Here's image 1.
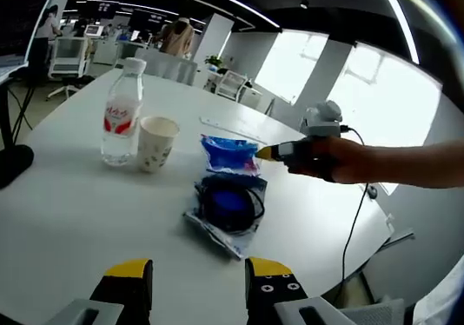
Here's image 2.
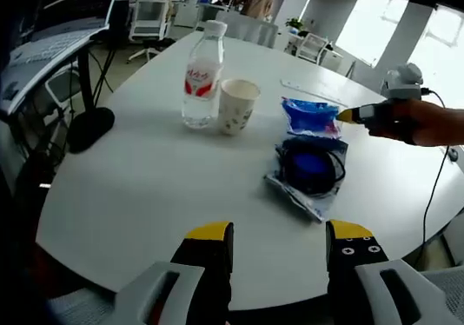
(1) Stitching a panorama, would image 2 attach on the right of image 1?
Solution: no
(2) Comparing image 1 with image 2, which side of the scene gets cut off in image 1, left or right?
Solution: left
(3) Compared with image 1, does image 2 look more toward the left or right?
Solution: left
